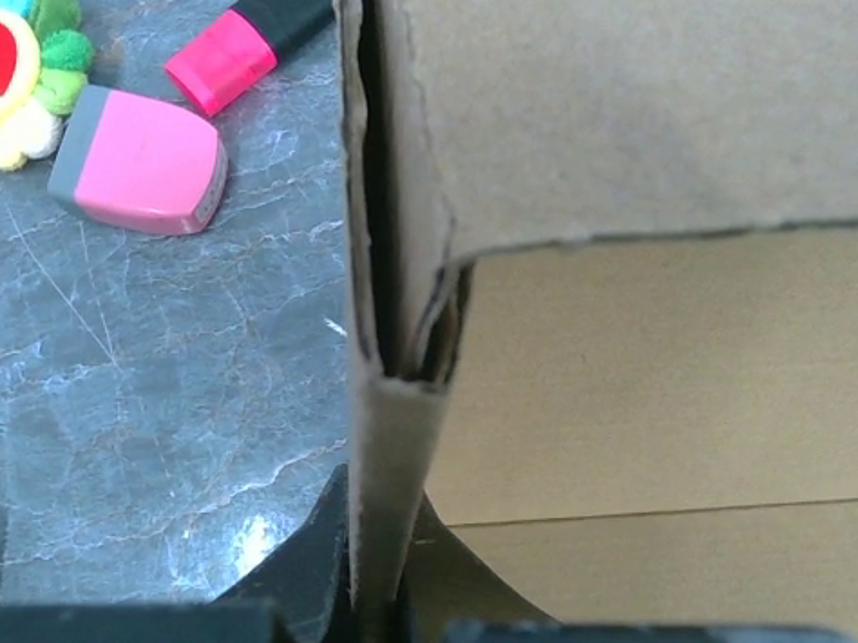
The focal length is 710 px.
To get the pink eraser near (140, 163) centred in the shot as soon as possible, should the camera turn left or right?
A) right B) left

B

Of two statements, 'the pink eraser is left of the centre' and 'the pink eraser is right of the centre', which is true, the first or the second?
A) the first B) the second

A

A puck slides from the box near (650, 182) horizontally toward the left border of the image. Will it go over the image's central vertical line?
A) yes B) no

A

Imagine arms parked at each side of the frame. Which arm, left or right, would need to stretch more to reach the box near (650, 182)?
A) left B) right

A

